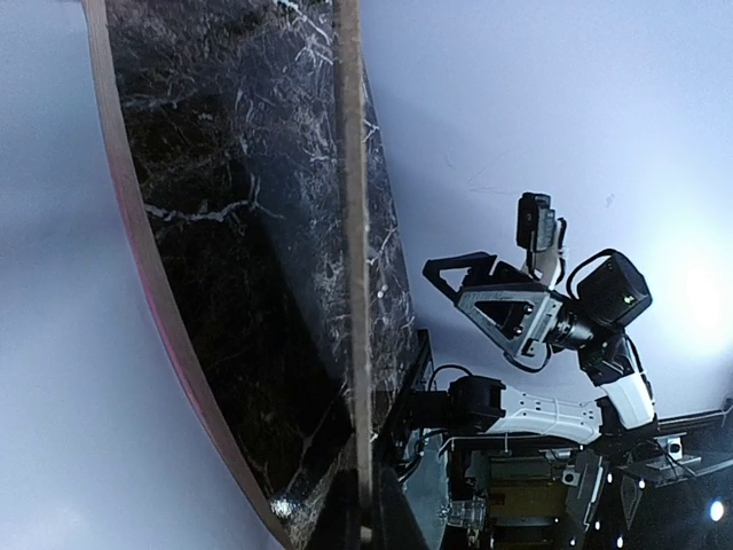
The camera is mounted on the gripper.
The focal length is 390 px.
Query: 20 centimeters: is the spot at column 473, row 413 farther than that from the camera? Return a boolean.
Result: True
